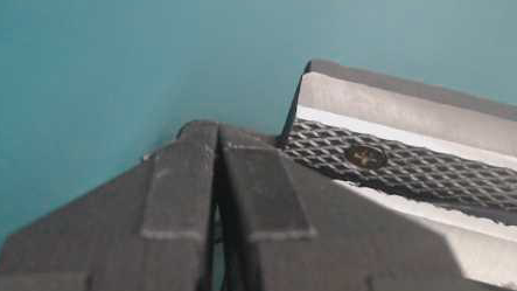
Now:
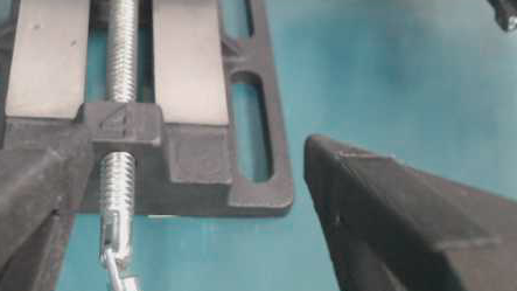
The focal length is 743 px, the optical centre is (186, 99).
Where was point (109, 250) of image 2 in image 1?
out of view
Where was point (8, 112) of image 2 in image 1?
out of view
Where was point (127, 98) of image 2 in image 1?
out of view
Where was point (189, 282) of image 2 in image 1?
out of view
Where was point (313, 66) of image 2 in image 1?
out of view
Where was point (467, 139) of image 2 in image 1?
out of view
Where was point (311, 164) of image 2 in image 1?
on the gripper
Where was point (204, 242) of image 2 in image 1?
out of view
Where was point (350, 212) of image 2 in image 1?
on the gripper
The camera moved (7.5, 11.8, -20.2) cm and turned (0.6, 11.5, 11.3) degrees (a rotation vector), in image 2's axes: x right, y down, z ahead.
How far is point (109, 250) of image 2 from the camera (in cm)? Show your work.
In image 1: out of view, so can't triangulate
Estimated depth ≈ 27.2 cm
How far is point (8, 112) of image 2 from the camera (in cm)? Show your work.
In image 1: out of view, so can't triangulate
Estimated depth ≈ 32.6 cm
